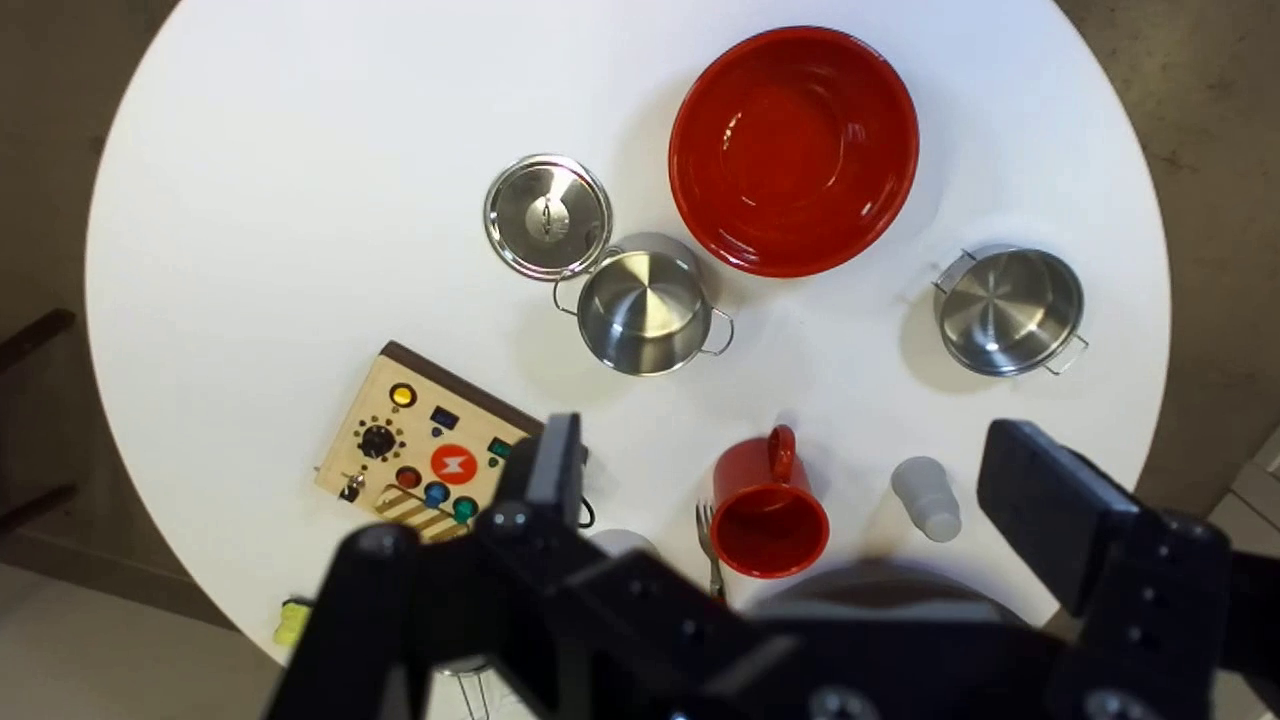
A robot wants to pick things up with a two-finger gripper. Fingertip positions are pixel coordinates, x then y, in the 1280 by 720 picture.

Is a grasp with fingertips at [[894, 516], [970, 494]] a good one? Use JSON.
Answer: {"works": true}

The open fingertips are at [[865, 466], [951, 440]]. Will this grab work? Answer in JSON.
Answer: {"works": false, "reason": "misses"}

